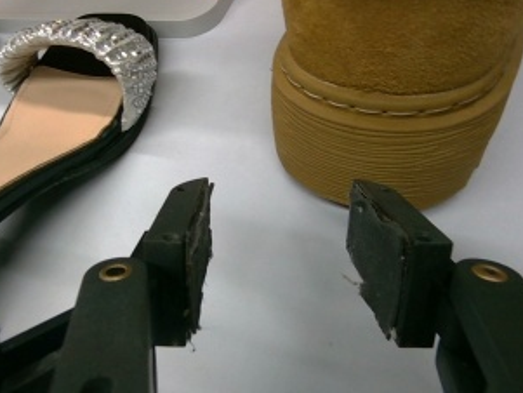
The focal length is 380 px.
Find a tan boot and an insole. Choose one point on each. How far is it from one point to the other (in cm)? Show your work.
Tan boot: pixel (398, 58), depth ~ 10.4 cm
Insole: pixel (65, 105), depth ~ 19.7 cm
Offset in the image plane ~ 13.8 cm
Depth offset = 19.7 - 10.4 = 9.3 cm
Total distance = sqrt(offset in the image plane**2 + depth offset**2) = sqrt(13.8**2 + 9.3**2) = 16.6 cm
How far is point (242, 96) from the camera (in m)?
0.20
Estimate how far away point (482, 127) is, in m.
0.12
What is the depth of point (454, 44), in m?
0.10
